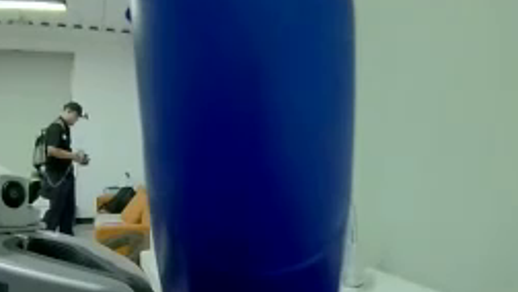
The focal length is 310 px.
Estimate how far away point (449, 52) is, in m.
0.729
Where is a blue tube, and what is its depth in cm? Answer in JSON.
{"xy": [245, 225], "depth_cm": 5.8}
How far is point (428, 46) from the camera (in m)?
0.782
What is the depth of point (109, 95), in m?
4.302
